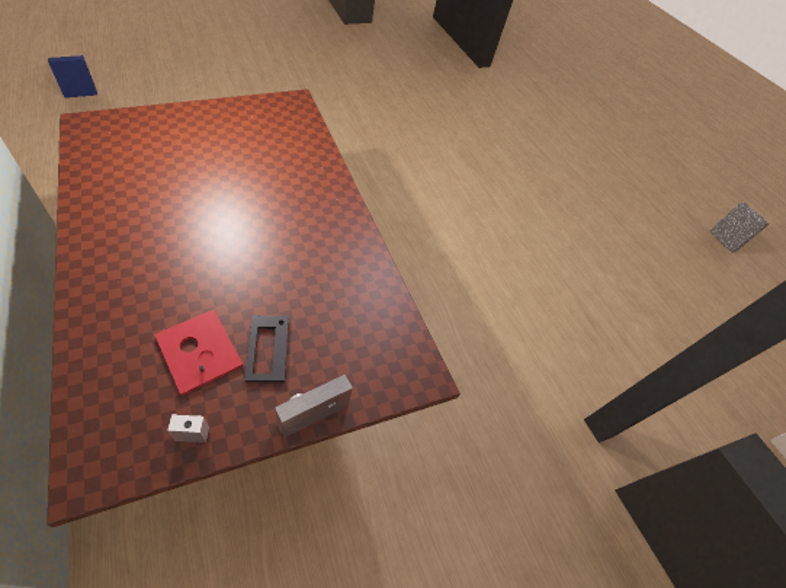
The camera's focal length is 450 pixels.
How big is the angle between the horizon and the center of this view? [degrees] 54
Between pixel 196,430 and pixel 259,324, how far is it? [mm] 293
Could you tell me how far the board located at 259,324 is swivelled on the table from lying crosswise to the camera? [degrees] 85
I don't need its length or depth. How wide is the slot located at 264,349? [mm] 43
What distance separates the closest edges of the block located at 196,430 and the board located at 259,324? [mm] 119
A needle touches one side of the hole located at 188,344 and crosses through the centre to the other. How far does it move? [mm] 41
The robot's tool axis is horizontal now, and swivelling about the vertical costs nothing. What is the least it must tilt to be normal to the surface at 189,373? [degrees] 90
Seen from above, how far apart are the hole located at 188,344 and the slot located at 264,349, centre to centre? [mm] 173
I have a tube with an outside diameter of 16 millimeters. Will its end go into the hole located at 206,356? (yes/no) Yes.
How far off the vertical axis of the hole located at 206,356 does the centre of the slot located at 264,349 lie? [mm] 131
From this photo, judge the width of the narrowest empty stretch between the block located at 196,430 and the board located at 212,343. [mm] 65
